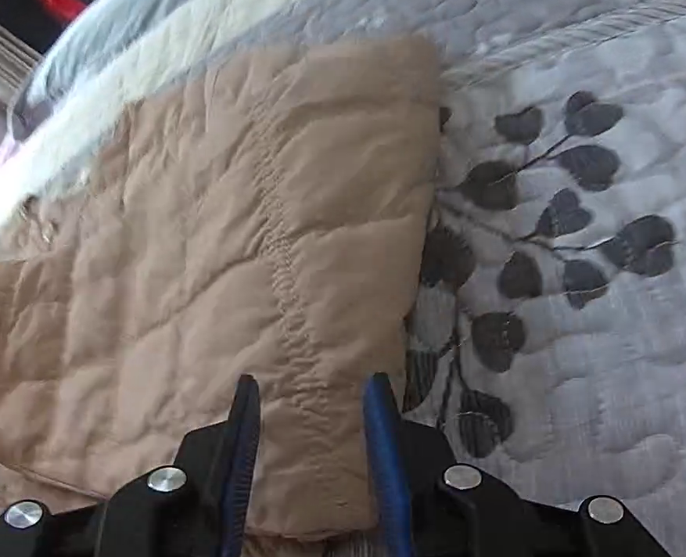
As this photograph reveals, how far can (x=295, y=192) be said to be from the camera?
173 mm

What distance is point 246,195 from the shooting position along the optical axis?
18.6 centimetres

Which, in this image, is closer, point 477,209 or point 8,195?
point 477,209

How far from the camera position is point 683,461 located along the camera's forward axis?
0.325ft

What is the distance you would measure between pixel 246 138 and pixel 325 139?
45mm

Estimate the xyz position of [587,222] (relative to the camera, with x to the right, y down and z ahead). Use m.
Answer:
(0.081, -0.018, 0.143)

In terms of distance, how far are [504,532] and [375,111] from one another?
0.494ft

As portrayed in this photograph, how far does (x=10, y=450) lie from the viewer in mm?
190

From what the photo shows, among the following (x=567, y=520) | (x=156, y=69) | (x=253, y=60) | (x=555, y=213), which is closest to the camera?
(x=567, y=520)

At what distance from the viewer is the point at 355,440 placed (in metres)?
0.130

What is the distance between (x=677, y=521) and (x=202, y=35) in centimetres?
47.2

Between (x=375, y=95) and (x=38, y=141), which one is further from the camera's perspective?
(x=38, y=141)

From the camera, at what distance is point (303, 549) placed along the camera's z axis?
0.457ft

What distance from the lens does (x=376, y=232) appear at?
0.501 ft

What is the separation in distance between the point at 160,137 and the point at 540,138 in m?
0.231

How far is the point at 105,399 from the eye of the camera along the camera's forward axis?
0.617 feet

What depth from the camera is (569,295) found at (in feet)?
0.450

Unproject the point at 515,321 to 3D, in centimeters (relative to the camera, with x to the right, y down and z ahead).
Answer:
(5.4, 1.4, 14.3)

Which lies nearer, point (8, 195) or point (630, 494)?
point (630, 494)

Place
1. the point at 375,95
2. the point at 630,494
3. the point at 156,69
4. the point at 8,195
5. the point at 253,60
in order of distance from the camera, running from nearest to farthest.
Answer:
the point at 630,494 < the point at 375,95 < the point at 253,60 < the point at 156,69 < the point at 8,195

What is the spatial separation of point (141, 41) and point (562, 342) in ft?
1.927

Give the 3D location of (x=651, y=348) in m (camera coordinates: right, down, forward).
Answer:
(0.089, 0.021, 0.117)

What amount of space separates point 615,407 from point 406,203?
9.3 centimetres
